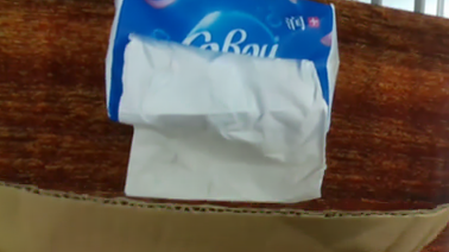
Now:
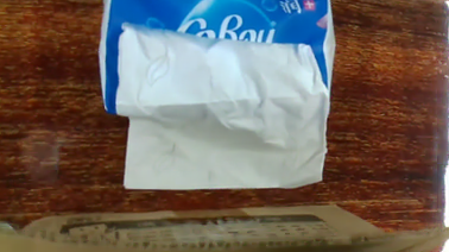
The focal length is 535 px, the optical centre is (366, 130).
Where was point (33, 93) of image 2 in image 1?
[43, 98]
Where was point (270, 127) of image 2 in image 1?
[269, 141]
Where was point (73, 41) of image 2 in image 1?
[84, 49]
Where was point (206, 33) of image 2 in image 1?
[210, 46]
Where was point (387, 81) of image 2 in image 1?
[392, 101]
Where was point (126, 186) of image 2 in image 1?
[127, 192]
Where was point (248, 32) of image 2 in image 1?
[252, 47]
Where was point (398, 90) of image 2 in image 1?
[403, 110]
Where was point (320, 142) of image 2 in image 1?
[319, 158]
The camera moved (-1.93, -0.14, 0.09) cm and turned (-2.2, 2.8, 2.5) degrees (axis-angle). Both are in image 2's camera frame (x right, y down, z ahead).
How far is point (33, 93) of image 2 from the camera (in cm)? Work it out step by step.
Same point in image 1: (43, 98)
Lens distortion: small
Without the rotation = (43, 98) rotated by (2.2, -2.8, -2.5) degrees = (4, 91)
Parallax in x = 4 - 33 = -29 px
Pixels from centre = 4 - 366 = -362 px
Depth = (focal length · move right - pixels from centre · move ahead) / parallax = (535 · (-1.93) - (-362) · 0.09) / (-29) = (-1032.55 - (-32.58)) / (-29) = -999.97 / (-29) = 34.5 cm
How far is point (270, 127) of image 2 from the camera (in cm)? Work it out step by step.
Same point in image 1: (269, 141)
Lens distortion: small
Without the rotation = (269, 141) rotated by (2.2, -2.8, -2.5) degrees = (242, 125)
Parallax in x = 242 - 270 = -28 px
Pixels from centre = 242 - 366 = -124 px
Depth = (focal length · move right - pixels from centre · move ahead) / parallax = (535 · (-1.93) - (-124) · 0.09) / (-28) = (-1032.55 - (-11.16)) / (-28) = -1021.39 / (-28) = 36.5 cm
